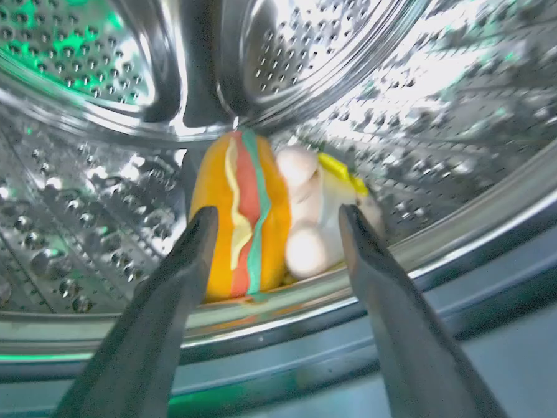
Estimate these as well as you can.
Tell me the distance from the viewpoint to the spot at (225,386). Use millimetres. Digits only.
122

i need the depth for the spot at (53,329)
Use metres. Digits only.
0.133

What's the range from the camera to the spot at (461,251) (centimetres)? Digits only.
11.5

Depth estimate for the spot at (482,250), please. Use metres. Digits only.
0.111

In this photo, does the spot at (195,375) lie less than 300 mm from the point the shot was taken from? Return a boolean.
true

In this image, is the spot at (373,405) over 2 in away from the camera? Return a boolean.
true

